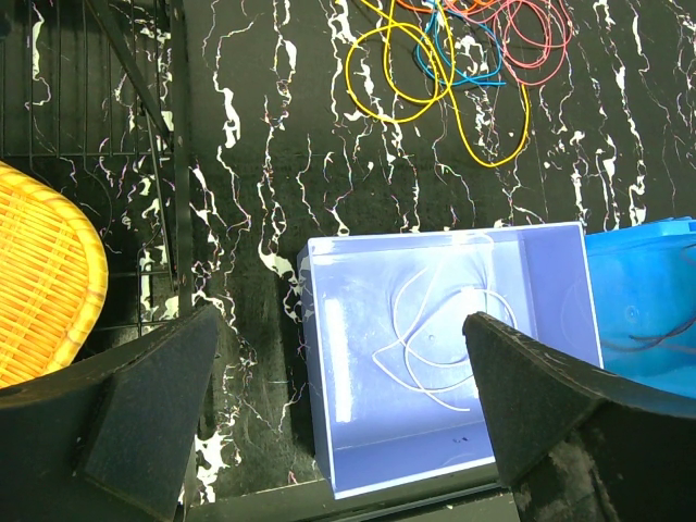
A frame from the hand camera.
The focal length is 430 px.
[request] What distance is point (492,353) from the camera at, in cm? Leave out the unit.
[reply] 12.5
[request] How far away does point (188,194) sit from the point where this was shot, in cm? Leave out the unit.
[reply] 31.2
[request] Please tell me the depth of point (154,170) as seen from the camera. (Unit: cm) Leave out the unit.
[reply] 32.8
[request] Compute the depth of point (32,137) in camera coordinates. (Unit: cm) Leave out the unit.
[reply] 30.4
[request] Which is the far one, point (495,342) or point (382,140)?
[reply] point (382,140)
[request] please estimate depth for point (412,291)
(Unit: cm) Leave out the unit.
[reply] 36.8
